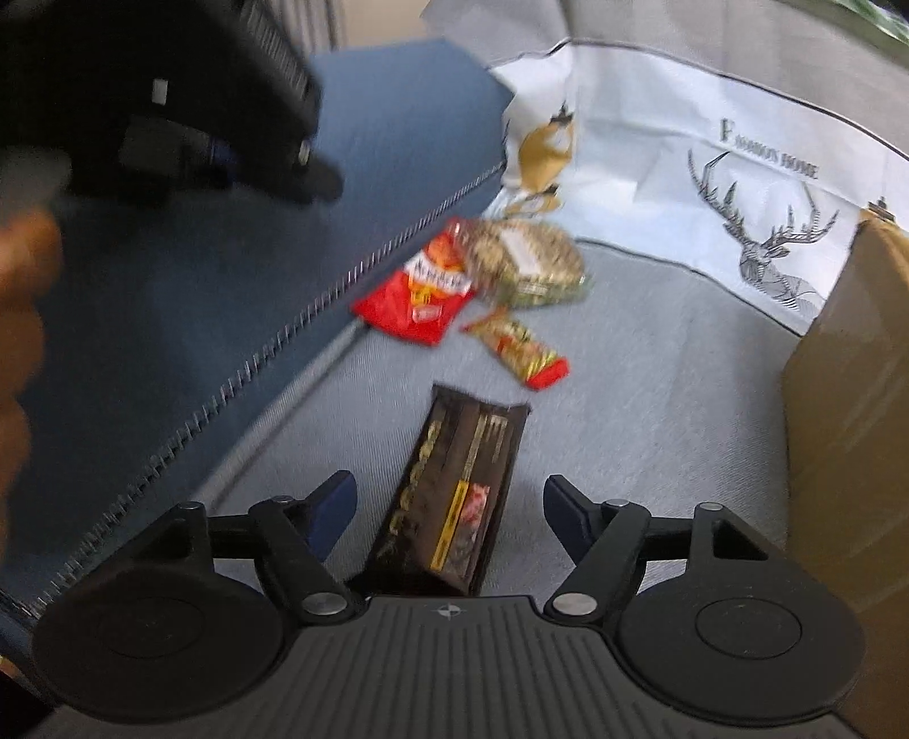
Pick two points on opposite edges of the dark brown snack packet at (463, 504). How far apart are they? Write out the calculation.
Real span ≈ 4.4 cm
Endpoints: (399, 485), (501, 516)
Span in pixels = √((501 - 399)² + (516 - 485)²) = 107 px
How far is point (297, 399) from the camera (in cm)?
22.8
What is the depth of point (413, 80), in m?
0.253
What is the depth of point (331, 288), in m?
0.243
